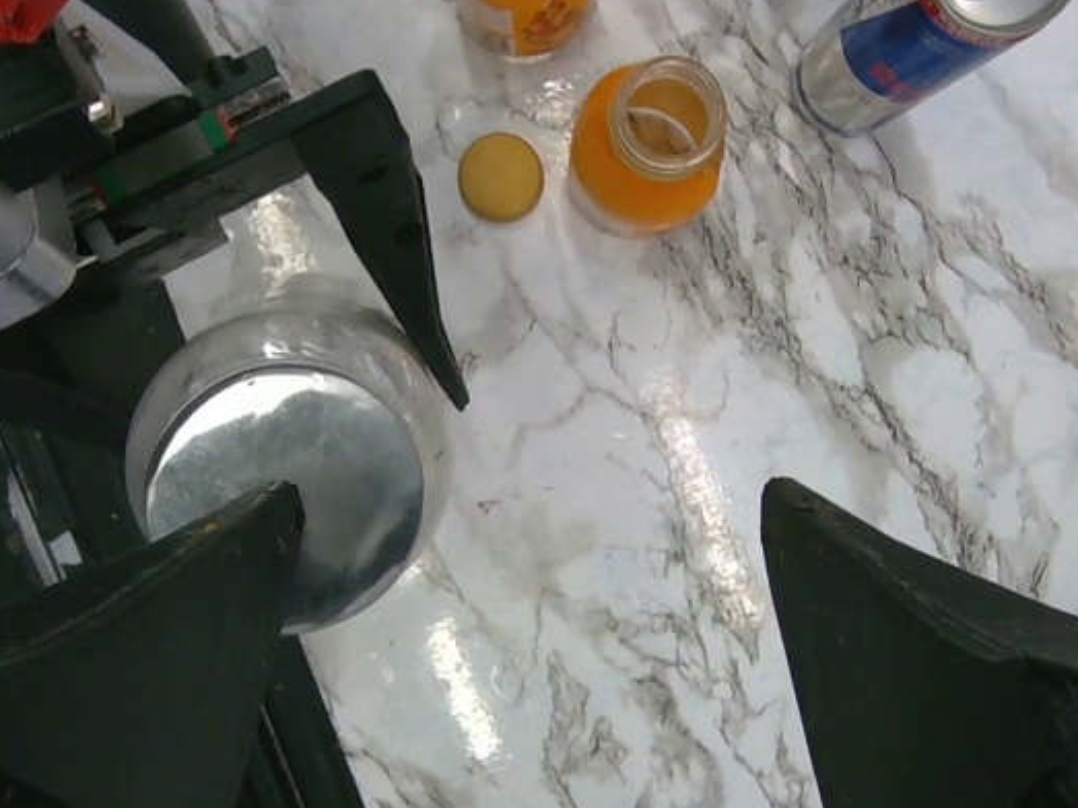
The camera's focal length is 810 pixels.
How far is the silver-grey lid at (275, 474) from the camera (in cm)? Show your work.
True span ~ 5.2 cm
Endpoints: (182, 411), (405, 563)
Span in pixels = sqrt((405 - 182)**2 + (563 - 411)**2) = 270 px
Depth = focal length * true span / span in pixels = 810 * 5.2 / 270 = 15.6 cm
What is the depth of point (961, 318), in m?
0.39
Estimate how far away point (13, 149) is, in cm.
10.7
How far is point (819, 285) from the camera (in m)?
0.39
